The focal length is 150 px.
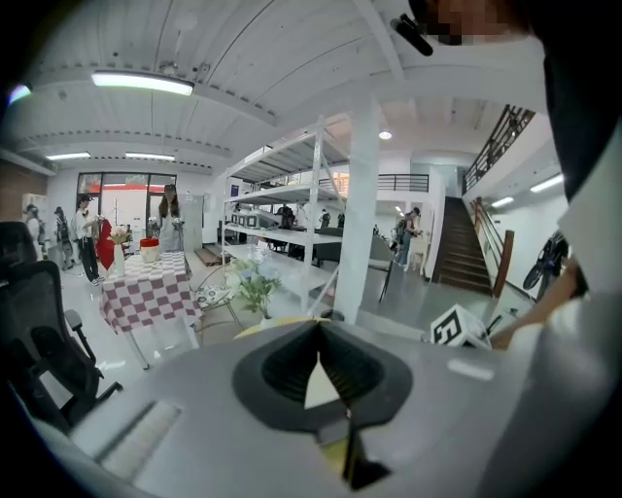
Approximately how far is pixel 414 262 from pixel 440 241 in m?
1.05

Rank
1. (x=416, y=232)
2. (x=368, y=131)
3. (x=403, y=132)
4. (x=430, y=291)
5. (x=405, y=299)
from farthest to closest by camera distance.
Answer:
(x=403, y=132), (x=416, y=232), (x=430, y=291), (x=405, y=299), (x=368, y=131)

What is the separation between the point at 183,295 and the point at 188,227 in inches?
172.92

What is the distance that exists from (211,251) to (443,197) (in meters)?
5.87

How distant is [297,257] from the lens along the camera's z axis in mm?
2446

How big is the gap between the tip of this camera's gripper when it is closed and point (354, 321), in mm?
1650

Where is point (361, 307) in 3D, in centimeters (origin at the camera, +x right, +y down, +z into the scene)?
(55.2, 69.2, 158.7)

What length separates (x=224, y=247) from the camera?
2308mm

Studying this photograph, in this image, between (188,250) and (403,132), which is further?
(403,132)

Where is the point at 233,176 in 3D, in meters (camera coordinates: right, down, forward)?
(-1.300, -1.172, 2.085)

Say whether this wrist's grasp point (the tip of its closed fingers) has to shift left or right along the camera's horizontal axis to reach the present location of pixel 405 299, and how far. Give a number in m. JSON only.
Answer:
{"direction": "right", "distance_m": 1.297}

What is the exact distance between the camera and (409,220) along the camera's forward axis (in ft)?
10.50

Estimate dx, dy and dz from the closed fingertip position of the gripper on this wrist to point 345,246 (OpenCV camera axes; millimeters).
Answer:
(297, -69, 1261)

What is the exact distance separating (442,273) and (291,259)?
2.91 m

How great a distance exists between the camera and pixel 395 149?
592.1cm

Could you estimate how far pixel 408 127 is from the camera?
421.3 centimetres

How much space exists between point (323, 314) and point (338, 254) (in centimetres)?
75.1

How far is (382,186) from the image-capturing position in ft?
20.61

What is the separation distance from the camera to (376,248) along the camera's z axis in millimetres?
1519

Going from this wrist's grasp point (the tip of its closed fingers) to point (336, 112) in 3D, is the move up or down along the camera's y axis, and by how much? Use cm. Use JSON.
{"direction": "up", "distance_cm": 173.6}

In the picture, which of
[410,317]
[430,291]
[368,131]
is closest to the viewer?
[368,131]

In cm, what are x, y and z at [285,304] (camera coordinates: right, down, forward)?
(-34.1, 68.9, 169.4)

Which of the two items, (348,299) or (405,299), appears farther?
(405,299)

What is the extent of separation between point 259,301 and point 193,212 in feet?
16.99

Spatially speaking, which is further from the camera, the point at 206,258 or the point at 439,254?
the point at 206,258

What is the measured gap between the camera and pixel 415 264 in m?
3.15

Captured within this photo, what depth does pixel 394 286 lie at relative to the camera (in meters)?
2.22
